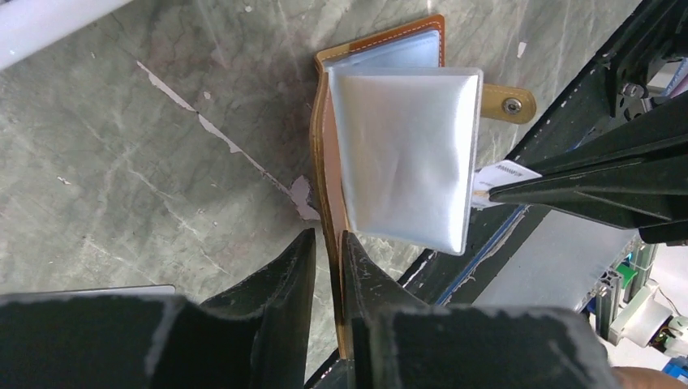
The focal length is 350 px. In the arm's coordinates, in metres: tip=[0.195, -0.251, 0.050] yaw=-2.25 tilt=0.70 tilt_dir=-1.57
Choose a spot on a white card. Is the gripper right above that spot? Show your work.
White card: pixel (505, 173)
Going straight down, the gripper lands at: (286, 199)
Offset right in the image ≈ 0.084 m
Offset up in the image ≈ 0.019 m
Image right, in the arm's axes = (cos(yaw), sin(yaw)) = (cos(-2.25), sin(-2.25)) = (-0.628, -0.778)
Image up, in the arm's axes = (-sin(yaw), cos(yaw)) = (0.778, -0.628)
Move = offset right × image right + offset up × image up = 0.084 × (-0.628, -0.778) + 0.019 × (0.778, -0.628) = (-0.038, -0.077) m
New position = tip + move = (0.195, -0.251) + (-0.038, -0.077) = (0.157, -0.328) m
Distance to move = √((-0.038)² + (-0.077)²) = 0.086 m
Lined up (within 0.02 m)? 0.086 ≥ 0.02, so no
